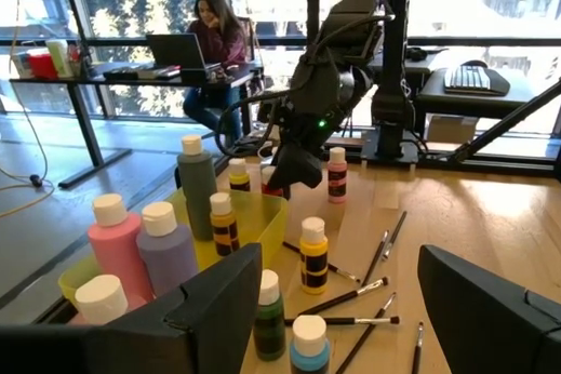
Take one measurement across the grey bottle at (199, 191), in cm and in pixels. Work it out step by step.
True span ≈ 16.6 cm
Edge pixels: (190, 135), (208, 240)
Span in the image = √((208 - 190)² + (240 - 135)²) = 107 px
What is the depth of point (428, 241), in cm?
54.6
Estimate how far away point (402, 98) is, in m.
0.707
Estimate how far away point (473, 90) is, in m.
1.108
